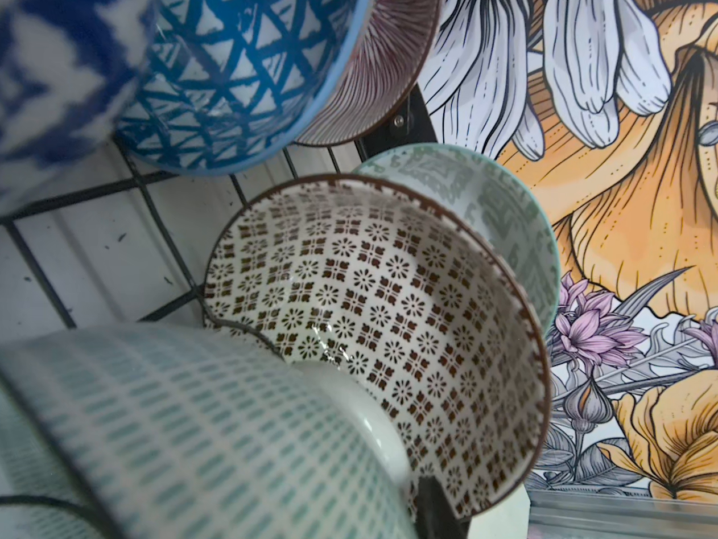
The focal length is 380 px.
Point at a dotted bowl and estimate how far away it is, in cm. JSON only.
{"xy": [367, 299], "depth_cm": 16.9}
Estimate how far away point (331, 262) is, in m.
0.162
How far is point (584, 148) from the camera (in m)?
0.299
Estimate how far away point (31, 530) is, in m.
0.102
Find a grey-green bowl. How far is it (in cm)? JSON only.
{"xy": [504, 216], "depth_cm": 18.3}
